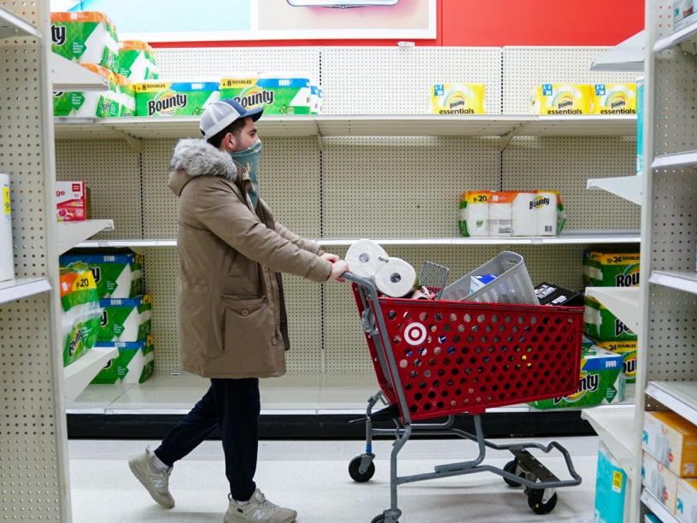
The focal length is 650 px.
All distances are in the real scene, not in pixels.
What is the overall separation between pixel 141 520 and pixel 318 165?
2397 millimetres

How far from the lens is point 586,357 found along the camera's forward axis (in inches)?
144

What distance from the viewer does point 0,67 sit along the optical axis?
1.83 m

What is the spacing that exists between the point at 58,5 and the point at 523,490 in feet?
14.4

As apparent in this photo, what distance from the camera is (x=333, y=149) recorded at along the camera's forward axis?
4240 millimetres

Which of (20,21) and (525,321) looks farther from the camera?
(525,321)

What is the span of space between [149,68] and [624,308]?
3.14m

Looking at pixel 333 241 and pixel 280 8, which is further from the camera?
pixel 280 8

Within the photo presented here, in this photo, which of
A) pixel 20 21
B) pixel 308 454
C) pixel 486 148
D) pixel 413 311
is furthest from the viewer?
pixel 486 148

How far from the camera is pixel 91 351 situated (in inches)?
95.5

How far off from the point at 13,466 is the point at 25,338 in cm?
39

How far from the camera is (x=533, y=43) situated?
4.59 m

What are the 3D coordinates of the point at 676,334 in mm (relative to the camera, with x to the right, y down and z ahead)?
(992, 221, 1948)

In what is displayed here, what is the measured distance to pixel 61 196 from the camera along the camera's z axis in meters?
3.14

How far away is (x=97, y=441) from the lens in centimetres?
363

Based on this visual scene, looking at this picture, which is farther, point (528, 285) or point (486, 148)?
point (486, 148)

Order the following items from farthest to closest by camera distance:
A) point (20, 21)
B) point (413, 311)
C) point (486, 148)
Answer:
point (486, 148) > point (413, 311) > point (20, 21)

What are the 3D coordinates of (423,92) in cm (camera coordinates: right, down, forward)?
(49, -110, 423)

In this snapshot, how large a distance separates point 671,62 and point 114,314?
333 centimetres

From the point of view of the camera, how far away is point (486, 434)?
356 centimetres

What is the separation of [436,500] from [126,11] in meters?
3.84

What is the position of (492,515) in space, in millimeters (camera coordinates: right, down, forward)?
(602, 1062, 2694)

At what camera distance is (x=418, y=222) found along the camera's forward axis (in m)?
4.29
